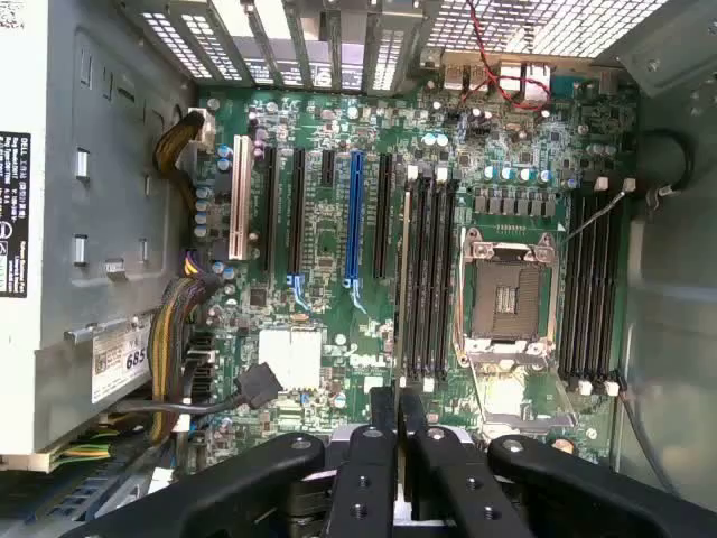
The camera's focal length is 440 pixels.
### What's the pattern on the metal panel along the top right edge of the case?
It's perforated with a grid of small holes that let light through.

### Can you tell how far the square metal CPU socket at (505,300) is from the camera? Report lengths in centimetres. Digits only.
32.6

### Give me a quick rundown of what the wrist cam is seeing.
It's looking down into an open computer case with a green motherboard, showing expansion slots, memory slots and a CPU socket. A metal box with a Dell label and bundled cables sits on the left. The black gripper comes in from the bottom.

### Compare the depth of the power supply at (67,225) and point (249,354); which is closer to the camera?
power supply at (67,225)

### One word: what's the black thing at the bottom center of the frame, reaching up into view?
Gripper

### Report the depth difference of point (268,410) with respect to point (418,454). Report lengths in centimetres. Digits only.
21.8

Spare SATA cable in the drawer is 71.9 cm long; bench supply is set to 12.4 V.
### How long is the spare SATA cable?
The spare SATA cable is 71.9 cm long.

